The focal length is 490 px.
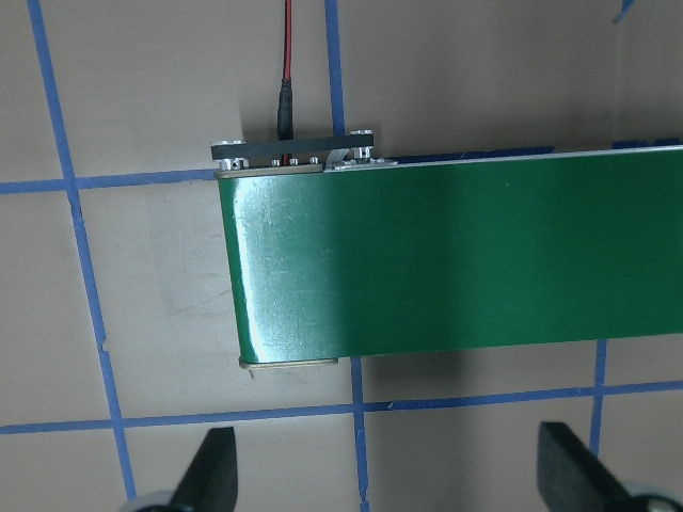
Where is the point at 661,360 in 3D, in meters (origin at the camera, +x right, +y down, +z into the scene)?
(0.313, 0.101, 0.487)

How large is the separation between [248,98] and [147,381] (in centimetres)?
28.5

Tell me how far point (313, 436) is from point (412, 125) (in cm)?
31.8

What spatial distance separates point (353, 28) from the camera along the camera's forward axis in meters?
0.41

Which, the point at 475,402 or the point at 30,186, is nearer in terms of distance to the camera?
the point at 30,186

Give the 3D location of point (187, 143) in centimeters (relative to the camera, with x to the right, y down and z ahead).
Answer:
(-13.5, -9.9, 42.6)

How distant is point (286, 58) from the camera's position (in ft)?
1.34

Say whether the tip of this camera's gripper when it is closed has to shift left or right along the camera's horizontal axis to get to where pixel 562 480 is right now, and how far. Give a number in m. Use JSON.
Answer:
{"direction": "right", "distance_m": 0.044}

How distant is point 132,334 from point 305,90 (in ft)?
0.91

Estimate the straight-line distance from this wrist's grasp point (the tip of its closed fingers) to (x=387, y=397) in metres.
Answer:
0.34

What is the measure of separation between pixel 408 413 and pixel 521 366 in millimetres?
121

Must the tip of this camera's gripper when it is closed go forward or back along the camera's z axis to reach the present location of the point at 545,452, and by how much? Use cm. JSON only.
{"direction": "back", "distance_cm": 2.1}

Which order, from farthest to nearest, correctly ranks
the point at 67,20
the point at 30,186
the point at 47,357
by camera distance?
the point at 47,357 > the point at 30,186 > the point at 67,20

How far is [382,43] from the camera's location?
16.10 inches

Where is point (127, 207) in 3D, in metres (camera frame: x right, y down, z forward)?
(-0.192, -0.045, 0.438)

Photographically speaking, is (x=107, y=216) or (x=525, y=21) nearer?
(x=525, y=21)

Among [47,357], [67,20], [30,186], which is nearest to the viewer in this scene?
[67,20]

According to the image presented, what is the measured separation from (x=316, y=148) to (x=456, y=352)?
241mm

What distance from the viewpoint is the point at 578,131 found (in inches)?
16.96

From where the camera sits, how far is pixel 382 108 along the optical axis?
0.42m

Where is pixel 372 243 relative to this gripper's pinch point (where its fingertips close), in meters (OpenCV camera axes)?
(0.009, -0.068, 0.218)

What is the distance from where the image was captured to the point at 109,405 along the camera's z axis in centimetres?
48.7

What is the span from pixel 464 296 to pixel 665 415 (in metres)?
0.29

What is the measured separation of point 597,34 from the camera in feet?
1.35

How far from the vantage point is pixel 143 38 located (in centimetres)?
40.4

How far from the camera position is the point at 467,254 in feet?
1.25

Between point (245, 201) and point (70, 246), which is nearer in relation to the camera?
point (245, 201)
